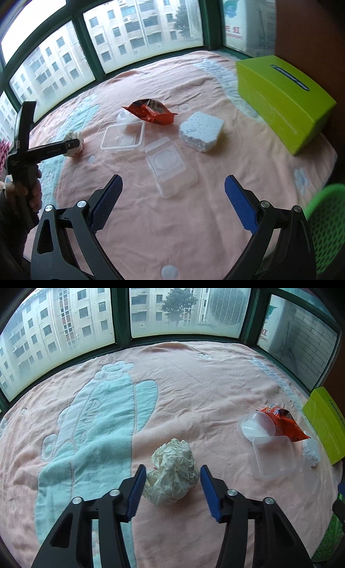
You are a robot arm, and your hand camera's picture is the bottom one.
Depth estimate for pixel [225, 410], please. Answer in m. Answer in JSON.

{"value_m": 0.211}

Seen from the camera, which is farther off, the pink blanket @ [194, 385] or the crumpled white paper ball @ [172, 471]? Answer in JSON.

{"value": "pink blanket"}

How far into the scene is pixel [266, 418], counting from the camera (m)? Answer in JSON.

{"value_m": 0.163}

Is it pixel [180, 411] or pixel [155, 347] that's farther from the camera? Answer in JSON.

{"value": "pixel [155, 347]"}

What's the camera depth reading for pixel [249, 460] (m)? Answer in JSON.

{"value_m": 0.163}

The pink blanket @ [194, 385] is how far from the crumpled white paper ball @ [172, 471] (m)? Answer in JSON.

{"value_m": 0.194}

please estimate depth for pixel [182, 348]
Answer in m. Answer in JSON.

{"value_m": 0.351}

